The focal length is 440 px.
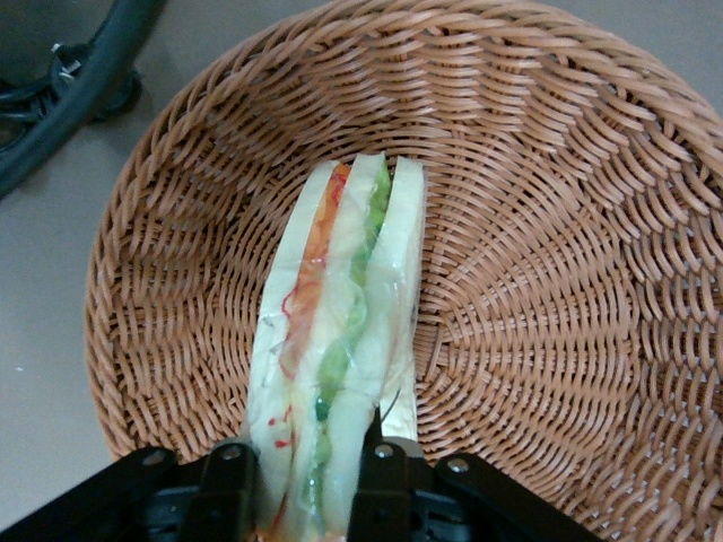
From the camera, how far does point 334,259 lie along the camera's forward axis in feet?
0.506

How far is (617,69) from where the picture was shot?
15.2 centimetres

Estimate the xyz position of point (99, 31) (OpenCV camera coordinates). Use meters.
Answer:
(-0.139, -0.129, 0.229)

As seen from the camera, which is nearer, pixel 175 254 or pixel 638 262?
pixel 638 262

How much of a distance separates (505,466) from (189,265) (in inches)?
7.49

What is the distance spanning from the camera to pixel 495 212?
0.207 metres

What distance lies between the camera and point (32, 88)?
23.2cm

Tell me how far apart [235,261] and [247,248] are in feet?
0.033

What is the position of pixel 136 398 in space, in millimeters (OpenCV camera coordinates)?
(-112, 60, 214)

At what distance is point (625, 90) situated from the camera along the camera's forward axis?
0.512 ft

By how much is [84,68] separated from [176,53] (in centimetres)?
4.6

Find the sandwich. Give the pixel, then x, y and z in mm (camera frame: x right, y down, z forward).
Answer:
(338, 329), at (-8, 17, 140)

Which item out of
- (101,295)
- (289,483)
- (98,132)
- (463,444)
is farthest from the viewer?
(98,132)

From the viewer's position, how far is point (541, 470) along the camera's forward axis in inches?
8.52

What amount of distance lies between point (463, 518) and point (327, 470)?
38 millimetres

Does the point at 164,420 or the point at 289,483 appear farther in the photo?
the point at 164,420

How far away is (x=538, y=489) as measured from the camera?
0.218 meters

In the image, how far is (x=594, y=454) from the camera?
0.210m
